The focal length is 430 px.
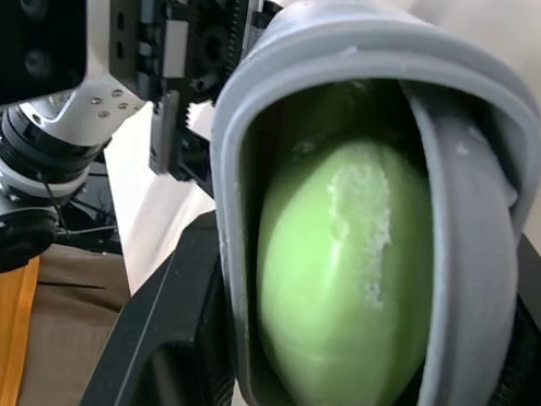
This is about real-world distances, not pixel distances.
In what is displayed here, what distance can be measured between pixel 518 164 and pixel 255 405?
0.06 m

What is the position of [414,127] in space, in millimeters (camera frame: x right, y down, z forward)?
(22, -11, 62)

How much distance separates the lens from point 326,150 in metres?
0.06

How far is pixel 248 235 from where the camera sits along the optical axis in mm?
64

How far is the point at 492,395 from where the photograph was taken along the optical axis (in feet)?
0.21

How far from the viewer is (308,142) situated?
0.203ft

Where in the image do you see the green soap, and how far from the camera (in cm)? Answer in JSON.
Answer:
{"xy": [342, 280], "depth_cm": 5.3}

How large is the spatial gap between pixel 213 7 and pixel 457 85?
0.417 feet

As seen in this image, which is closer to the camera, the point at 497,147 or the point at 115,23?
the point at 497,147

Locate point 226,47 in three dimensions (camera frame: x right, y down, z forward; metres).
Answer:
(-0.017, -0.061, 0.163)

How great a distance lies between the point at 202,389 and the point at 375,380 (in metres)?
0.02

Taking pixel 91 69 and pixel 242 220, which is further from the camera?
pixel 91 69

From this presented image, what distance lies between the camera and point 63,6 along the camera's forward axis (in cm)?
13.5

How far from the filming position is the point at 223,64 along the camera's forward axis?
0.543ft

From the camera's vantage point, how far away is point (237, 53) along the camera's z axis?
6.46 inches

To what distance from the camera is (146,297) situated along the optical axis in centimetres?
6.3

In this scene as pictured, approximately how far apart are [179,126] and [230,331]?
0.11m

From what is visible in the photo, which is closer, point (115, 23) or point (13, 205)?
point (115, 23)
